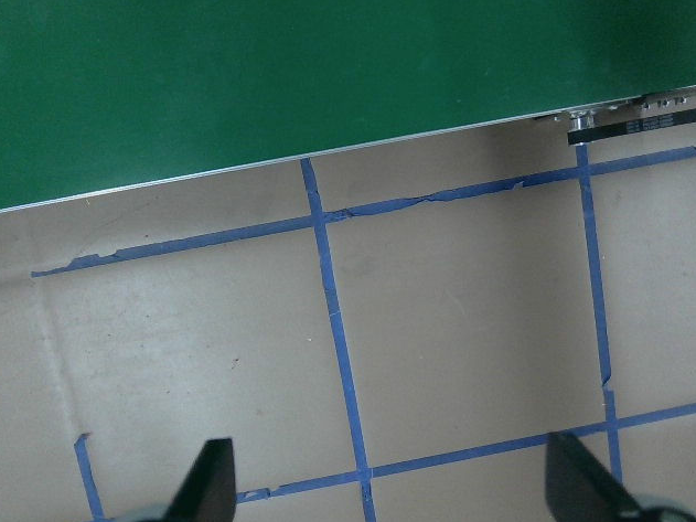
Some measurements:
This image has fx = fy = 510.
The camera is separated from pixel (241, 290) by 18 in.
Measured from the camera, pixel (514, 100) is 15 in away.
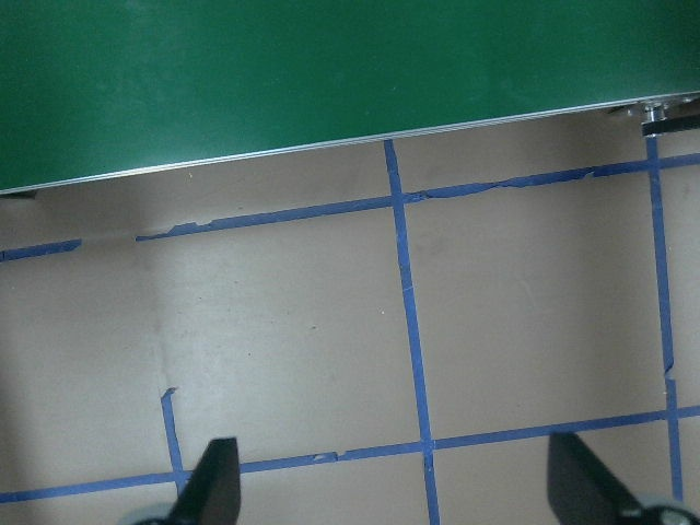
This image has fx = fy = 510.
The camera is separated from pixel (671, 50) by 15 in.
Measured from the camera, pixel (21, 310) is 19 in away.
